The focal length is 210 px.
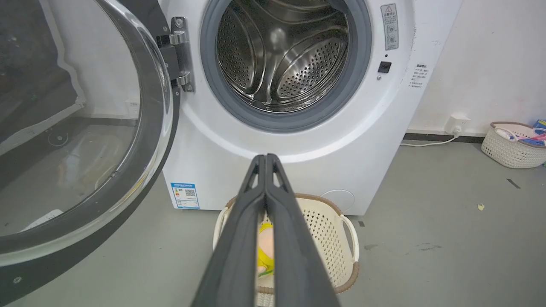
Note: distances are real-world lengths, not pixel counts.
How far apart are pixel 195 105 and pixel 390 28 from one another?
429 millimetres

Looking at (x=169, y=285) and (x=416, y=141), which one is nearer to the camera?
(x=169, y=285)

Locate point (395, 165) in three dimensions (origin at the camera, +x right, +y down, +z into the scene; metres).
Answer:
(0.574, 0.079, 0.938)

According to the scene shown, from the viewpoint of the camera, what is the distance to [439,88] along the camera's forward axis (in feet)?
3.162

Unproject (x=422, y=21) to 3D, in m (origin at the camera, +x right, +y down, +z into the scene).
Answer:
(0.274, -0.229, 0.358)

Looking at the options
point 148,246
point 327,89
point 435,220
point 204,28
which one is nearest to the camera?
point 204,28

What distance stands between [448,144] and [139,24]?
143.8 centimetres

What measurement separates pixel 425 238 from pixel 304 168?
477 millimetres

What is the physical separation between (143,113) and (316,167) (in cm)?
40.4

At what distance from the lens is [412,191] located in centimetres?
80.7

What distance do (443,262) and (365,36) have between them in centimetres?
66.0

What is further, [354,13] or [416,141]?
[416,141]

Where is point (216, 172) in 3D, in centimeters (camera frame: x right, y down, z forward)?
(-14.5, 6.6, 56.0)

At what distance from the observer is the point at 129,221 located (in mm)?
638

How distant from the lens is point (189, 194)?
2.002 ft

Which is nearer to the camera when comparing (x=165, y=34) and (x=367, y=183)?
(x=165, y=34)

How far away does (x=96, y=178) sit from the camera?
12.05 inches

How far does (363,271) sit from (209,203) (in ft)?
1.551

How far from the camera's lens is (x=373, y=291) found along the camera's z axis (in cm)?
51.1

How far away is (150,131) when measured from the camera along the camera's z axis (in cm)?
30.9

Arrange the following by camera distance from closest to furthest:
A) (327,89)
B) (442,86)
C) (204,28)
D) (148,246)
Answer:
(204,28) → (327,89) → (148,246) → (442,86)

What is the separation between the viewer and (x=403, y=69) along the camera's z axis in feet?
1.368

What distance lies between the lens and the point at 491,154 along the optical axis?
1.002m
